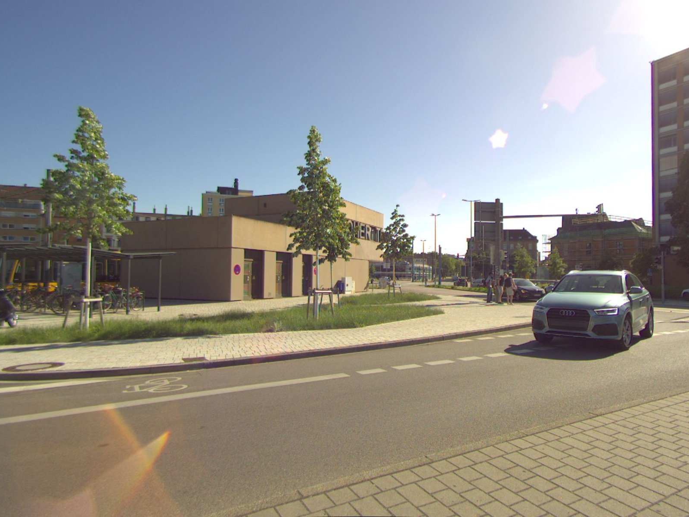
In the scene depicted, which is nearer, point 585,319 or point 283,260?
point 585,319

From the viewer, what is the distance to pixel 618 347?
7.94 metres

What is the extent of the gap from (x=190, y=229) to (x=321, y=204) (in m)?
13.8

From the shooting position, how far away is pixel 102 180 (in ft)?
37.9

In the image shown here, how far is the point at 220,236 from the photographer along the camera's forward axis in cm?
2380

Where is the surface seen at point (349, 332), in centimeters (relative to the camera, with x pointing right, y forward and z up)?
(14, 1028, -173)

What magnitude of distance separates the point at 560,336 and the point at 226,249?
1830 centimetres

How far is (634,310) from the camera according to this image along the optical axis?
882 centimetres

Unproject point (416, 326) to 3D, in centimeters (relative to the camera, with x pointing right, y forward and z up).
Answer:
(193, 1125, -175)

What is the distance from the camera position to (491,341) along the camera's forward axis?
912cm

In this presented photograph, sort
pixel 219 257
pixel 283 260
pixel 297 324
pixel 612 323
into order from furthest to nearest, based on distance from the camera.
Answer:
1. pixel 283 260
2. pixel 219 257
3. pixel 297 324
4. pixel 612 323

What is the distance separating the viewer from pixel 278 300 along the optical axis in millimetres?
23054

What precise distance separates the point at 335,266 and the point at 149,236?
13853 millimetres

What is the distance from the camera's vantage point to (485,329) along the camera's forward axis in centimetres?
1123

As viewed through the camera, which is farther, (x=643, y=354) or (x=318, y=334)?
(x=318, y=334)

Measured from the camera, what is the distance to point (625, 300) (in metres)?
8.40

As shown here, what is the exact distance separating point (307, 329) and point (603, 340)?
686cm

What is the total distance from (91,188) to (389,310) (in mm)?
9849

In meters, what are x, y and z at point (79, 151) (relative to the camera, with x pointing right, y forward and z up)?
(-7.12, 11.82, 2.77)

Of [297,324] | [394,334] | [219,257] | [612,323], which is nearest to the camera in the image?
[612,323]

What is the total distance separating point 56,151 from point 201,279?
44.5ft

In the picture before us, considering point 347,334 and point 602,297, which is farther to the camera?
point 347,334

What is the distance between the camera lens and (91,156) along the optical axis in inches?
471
